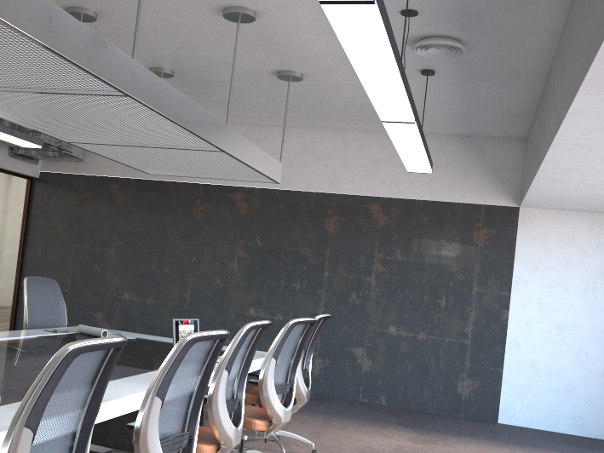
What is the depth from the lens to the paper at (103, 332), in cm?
646.7
